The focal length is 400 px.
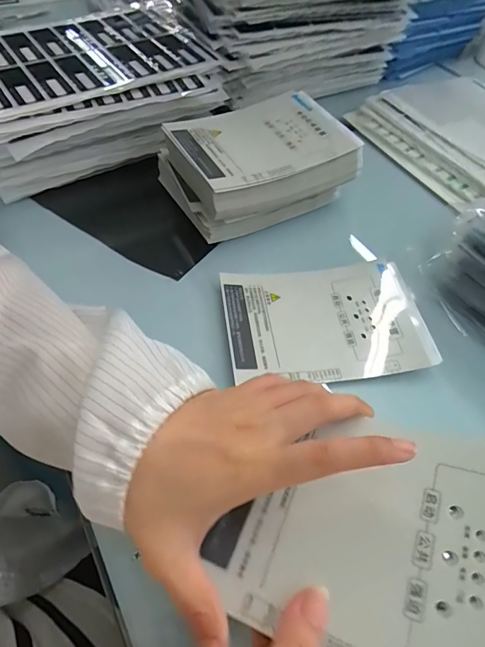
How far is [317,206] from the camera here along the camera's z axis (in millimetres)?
489

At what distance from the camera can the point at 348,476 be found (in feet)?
0.790

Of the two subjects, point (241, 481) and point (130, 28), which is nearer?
point (241, 481)

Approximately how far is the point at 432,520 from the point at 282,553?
0.083 meters

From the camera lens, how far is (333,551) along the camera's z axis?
0.221 metres

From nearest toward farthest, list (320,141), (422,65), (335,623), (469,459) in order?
(335,623), (469,459), (320,141), (422,65)

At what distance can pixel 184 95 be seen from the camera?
46.7cm

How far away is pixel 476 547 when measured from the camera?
20.1 centimetres

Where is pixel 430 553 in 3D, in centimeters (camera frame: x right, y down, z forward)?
(9.6, 11.8, 20.7)

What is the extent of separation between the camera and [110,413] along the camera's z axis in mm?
214

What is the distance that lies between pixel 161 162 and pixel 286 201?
6.44 inches

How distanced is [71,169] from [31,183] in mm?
49

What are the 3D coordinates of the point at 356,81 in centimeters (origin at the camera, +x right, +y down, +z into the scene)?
(18.3, -38.7, 64.6)

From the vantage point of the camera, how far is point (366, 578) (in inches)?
8.22

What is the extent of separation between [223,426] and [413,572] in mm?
121

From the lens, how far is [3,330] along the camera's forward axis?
0.848ft

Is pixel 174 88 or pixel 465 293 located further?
pixel 174 88

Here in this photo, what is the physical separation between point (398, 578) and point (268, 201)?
0.347 metres

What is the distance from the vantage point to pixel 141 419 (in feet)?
0.707

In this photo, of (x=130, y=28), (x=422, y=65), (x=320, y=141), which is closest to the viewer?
(x=320, y=141)

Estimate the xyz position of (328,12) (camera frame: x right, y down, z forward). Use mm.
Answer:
(112, -403, 524)

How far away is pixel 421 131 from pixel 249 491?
1.826 feet

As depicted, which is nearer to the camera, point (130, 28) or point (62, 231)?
point (62, 231)
